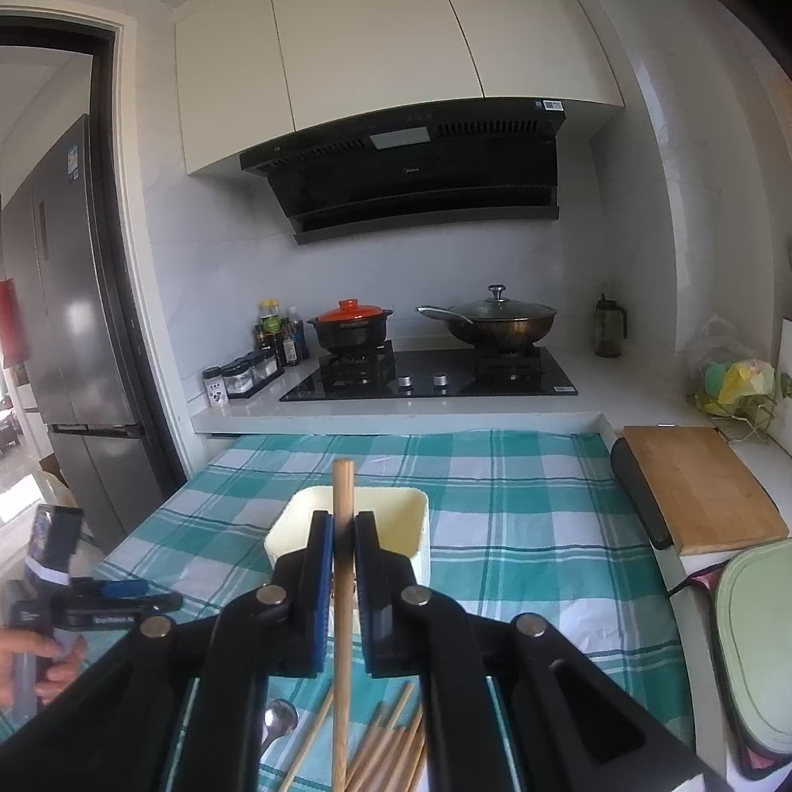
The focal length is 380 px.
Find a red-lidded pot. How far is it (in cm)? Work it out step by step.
Location: (350, 326)
Endpoints: (316, 333), (387, 317)
Span in the image = √((387 − 316)² + (333 − 317)²) = 73 px
Actual span ≈ 20.8 cm
Depth = focal length × actual span ÷ span in the image = 380 × 20.8 ÷ 73 = 108.3 cm
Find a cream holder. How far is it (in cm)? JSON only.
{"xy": [408, 518], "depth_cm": 42.8}
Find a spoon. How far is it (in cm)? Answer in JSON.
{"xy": [280, 719], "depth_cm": 27.5}
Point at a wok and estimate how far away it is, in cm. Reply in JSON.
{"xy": [493, 320], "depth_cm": 81.0}
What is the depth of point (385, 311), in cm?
105.1
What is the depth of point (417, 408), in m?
0.820
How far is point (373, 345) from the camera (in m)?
1.065
